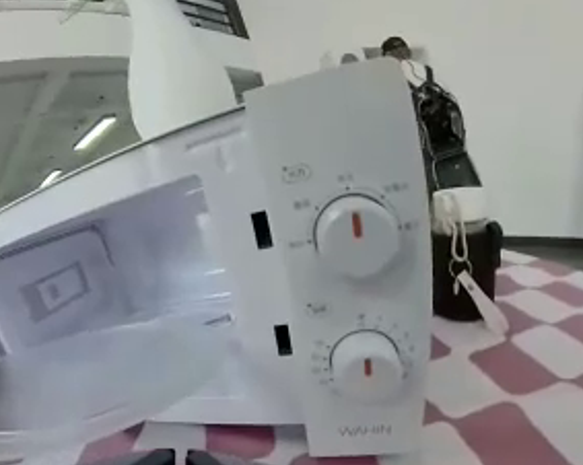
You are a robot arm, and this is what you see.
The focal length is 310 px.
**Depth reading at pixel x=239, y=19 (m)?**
3.547 m

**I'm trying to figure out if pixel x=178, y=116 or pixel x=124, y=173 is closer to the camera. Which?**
pixel x=124, y=173

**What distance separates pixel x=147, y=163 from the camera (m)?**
0.191 m

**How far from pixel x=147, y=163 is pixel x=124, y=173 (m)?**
0.019 m

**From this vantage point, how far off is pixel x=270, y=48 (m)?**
3.331 m

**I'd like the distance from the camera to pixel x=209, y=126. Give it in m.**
0.187 m

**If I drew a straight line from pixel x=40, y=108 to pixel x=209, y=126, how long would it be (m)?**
3.610 m

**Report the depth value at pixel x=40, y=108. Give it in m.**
2.530 m

